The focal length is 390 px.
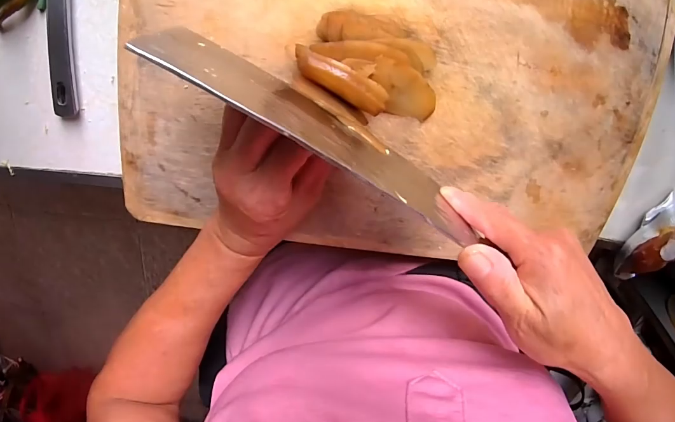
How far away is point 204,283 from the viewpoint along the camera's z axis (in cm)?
26.5

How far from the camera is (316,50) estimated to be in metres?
0.227

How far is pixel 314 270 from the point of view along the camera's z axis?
1.231ft

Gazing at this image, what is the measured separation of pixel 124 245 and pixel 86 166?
118.9 centimetres

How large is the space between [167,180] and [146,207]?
35 millimetres

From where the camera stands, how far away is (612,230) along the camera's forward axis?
1.268ft

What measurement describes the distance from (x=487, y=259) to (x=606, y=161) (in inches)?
9.18

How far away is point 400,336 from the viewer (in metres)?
0.250

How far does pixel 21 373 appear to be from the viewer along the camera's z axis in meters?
1.724

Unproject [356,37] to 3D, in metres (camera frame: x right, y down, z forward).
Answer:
(0.014, -0.108, 0.226)

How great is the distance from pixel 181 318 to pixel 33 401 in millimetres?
2141

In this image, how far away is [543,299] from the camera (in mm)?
172

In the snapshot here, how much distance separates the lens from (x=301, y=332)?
29.6 centimetres

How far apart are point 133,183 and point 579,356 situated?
0.328 meters

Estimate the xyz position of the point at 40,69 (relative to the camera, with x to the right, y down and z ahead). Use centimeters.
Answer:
(-24.2, -12.3, 24.1)

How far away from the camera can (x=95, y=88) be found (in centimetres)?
26.2

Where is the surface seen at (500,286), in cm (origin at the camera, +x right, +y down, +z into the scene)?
(7.9, 3.5, 17.5)
